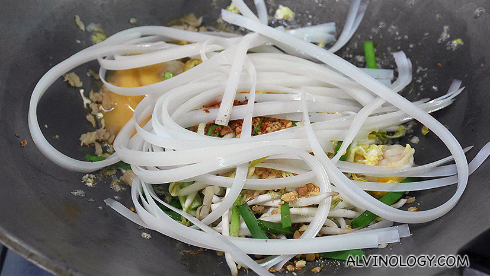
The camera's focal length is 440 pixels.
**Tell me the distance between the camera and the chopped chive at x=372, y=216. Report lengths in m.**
0.28 meters

